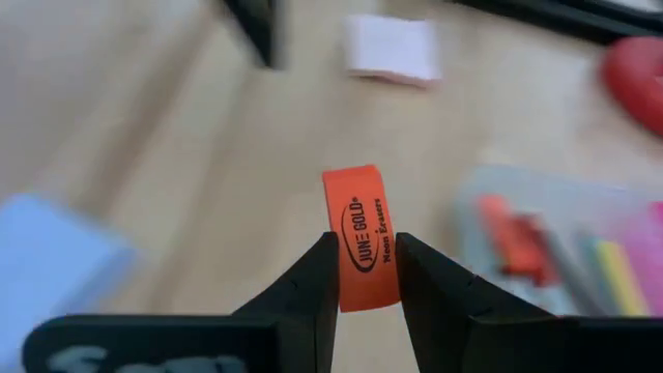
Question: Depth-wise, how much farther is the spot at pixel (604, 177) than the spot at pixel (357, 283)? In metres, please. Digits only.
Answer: 0.183

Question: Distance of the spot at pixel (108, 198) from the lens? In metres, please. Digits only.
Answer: 0.189

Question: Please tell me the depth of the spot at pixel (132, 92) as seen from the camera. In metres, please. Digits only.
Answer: 0.229

